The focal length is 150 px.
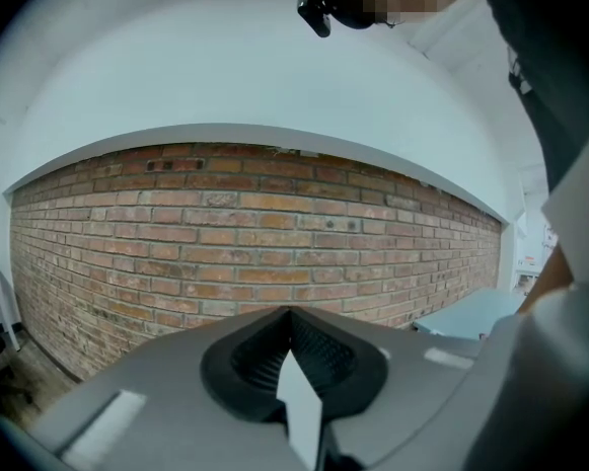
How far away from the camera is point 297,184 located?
1.600ft

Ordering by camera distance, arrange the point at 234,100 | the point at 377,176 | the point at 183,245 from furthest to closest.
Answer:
the point at 377,176 → the point at 183,245 → the point at 234,100

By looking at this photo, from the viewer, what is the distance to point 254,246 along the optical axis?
46.2cm

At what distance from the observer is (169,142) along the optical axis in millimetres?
352

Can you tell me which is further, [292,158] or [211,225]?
[292,158]

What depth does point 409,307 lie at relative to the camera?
1.945 ft

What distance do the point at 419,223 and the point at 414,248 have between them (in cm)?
12.4

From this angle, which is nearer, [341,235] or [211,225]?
[211,225]

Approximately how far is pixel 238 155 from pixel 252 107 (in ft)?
0.54

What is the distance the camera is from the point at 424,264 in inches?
24.09

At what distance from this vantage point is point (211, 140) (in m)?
0.38

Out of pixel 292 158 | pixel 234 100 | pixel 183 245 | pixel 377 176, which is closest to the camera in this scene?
pixel 234 100

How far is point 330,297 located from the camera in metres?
0.51

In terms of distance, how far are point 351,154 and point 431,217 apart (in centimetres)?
56.9

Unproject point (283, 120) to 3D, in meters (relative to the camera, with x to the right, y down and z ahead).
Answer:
(-0.027, -0.296, 0.335)

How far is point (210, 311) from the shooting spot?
1.401 ft

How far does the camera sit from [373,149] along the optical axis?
15.68 inches

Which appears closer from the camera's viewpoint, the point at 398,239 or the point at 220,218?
the point at 220,218

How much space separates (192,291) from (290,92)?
669 mm

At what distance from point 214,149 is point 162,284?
47.9 cm

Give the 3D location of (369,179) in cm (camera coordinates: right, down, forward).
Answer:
(29.3, -21.7, 54.4)

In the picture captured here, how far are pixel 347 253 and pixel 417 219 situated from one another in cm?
41.5

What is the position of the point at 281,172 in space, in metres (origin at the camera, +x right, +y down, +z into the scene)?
(-0.043, -0.206, 0.477)
